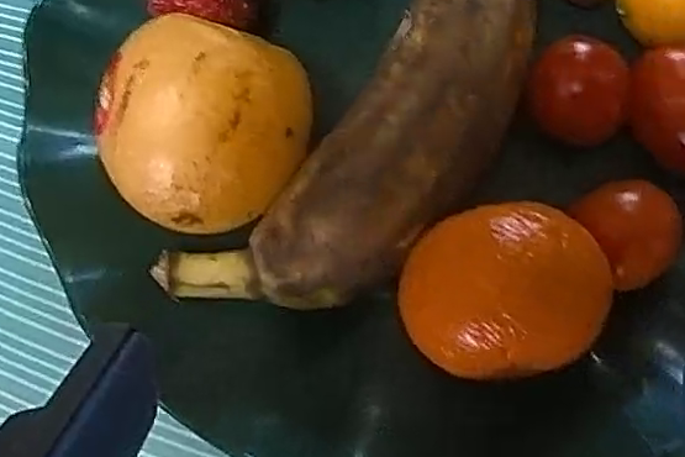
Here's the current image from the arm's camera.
Is a finger opening of 2 centimetres too small for the apple? yes
one word, left or right: which side of the brown banana is the apple on in the picture? left
